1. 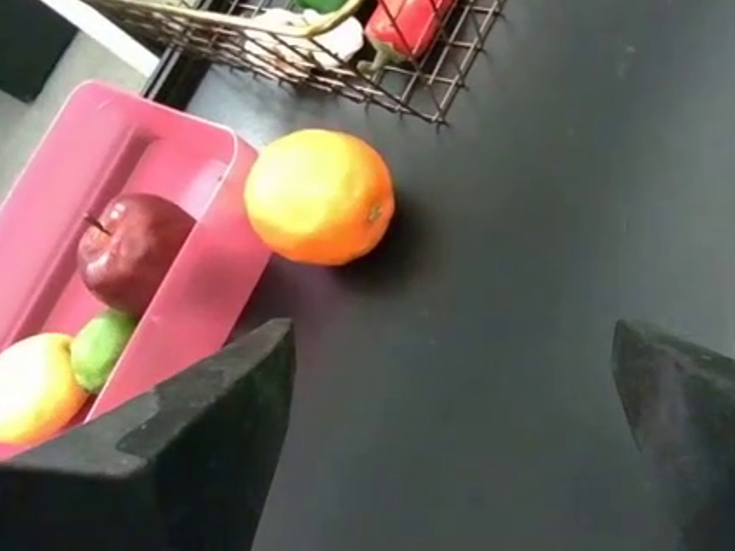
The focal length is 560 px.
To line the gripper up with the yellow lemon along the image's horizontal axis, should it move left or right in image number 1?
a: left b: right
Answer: a
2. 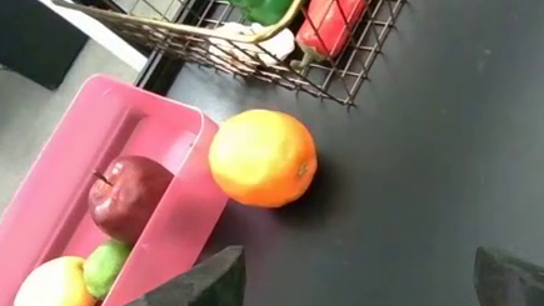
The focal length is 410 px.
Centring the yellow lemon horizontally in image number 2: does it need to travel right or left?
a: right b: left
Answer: a
